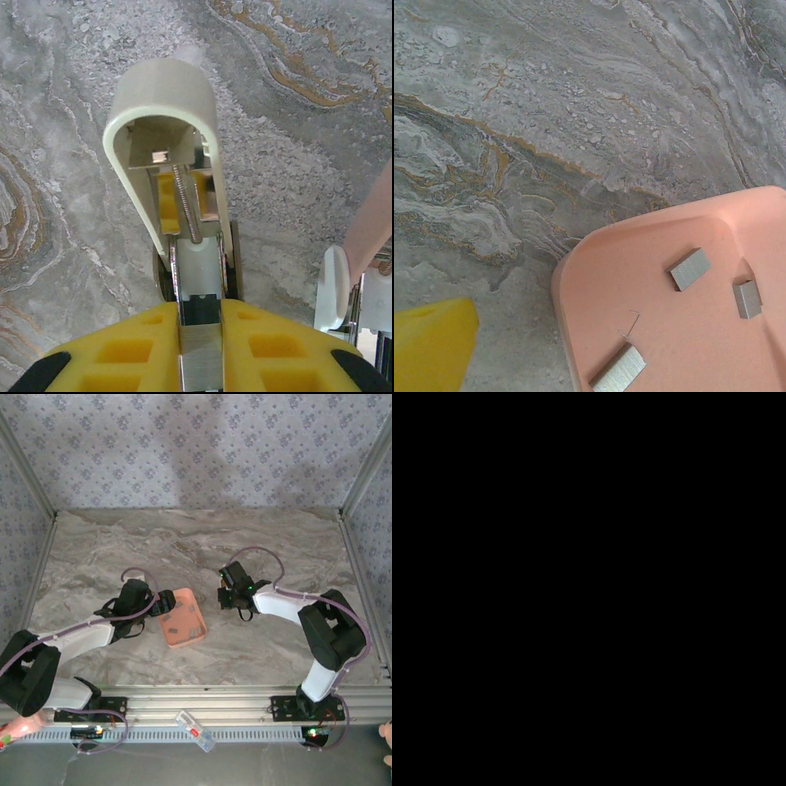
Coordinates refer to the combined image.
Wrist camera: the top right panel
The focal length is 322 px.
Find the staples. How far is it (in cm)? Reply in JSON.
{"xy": [689, 268], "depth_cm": 17.0}
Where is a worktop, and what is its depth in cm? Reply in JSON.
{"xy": [569, 123], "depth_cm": 16.5}
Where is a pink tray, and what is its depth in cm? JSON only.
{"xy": [610, 269], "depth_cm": 15.5}
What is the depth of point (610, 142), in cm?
17.3
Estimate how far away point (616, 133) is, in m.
0.176
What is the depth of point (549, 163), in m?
0.156
